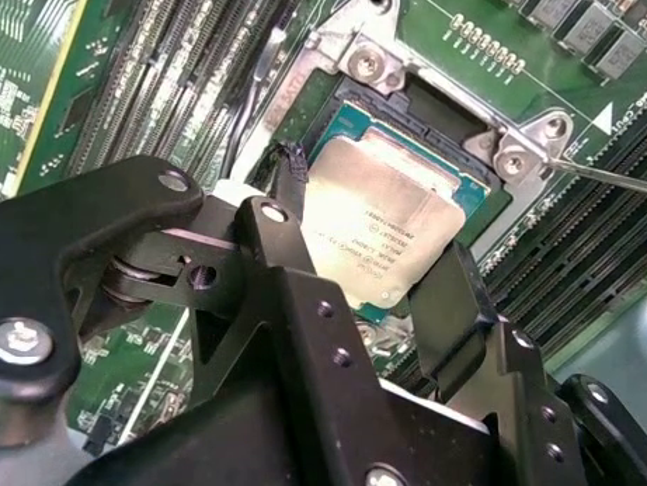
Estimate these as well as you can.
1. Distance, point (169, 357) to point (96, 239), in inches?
Around 4.6 inches, point to point.
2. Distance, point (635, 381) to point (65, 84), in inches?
Around 6.8 inches, point to point.
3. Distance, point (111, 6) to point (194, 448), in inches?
Around 3.7 inches, point to point.
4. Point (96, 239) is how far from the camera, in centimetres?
The depth is 8.5 centimetres.
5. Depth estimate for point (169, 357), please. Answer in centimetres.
19.4 centimetres.
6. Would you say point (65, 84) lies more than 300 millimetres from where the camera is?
No
